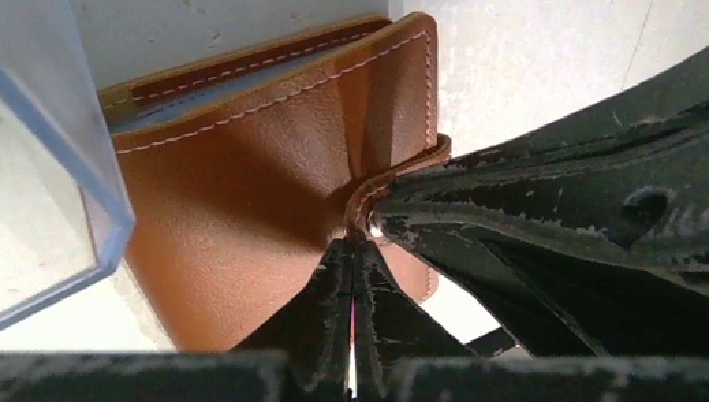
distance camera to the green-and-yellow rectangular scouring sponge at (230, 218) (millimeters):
Not in view.
wallet position in the image:
(243, 179)
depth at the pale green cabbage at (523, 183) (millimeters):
Not found.
